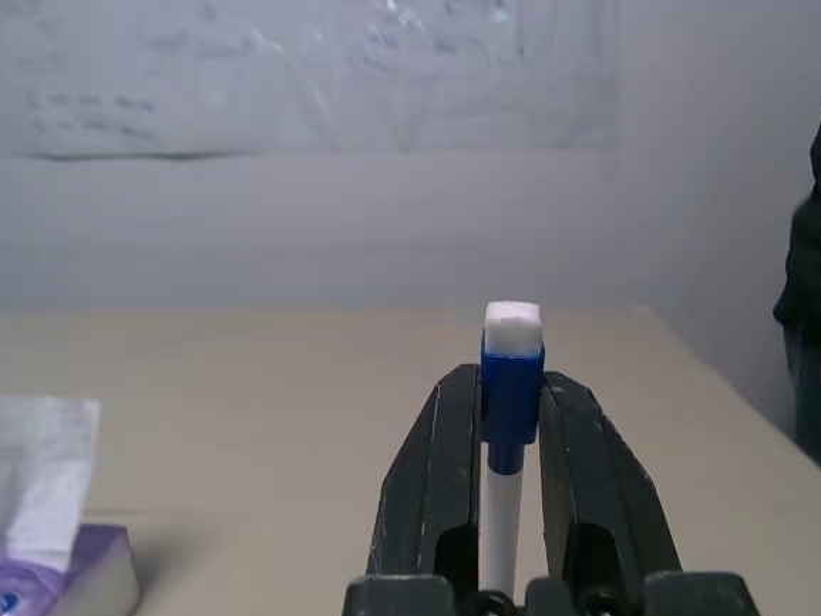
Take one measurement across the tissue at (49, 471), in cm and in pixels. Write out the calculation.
Physical size ~ 9.9 cm
Opposite edges: (49, 399), (49, 568)
Size in pixels = 568 - 399 = 169 px
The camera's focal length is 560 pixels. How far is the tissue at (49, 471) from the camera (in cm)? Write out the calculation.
Depth = focal length * physical size / size in pixels = 560 * 9.9 / 169 = 32.8 cm
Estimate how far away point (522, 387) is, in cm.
13.0
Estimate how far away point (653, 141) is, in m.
1.28
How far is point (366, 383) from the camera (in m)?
0.74
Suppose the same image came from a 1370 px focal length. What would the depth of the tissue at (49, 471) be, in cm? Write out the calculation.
Depth = focal length * physical size / size in pixels = 1370 * 9.9 / 169 = 80.3 cm
